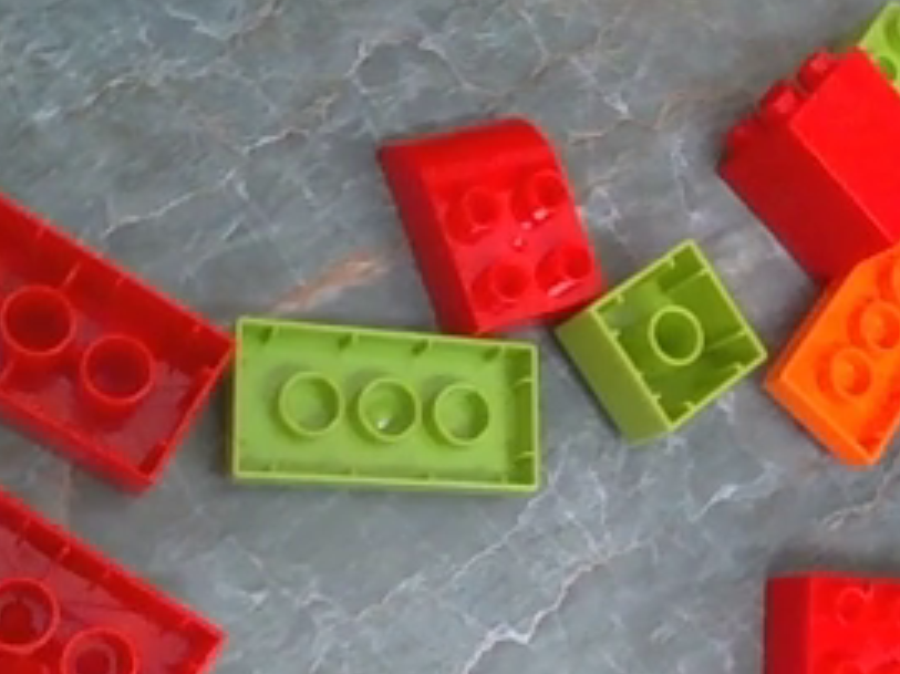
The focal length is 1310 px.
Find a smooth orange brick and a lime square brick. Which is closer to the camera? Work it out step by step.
Smooth orange brick: at (875, 337), depth ≈ 32.3 cm
Lime square brick: at (662, 346), depth ≈ 29.3 cm
Compare the depths: 29.3 < 32.3
Answer: lime square brick
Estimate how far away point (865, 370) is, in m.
0.316
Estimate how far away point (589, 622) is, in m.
0.288
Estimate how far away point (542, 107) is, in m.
0.304
